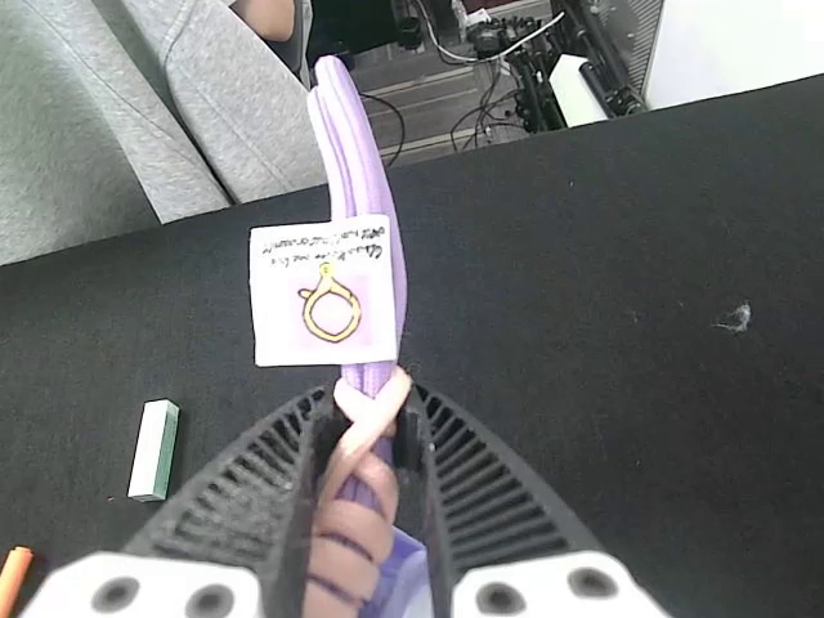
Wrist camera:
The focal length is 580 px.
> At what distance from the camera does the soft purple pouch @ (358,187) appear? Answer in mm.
135 mm
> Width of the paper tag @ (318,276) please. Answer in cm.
3.0 cm
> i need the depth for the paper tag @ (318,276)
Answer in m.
0.123 m
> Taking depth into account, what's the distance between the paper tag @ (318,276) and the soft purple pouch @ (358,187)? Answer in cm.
2.5 cm
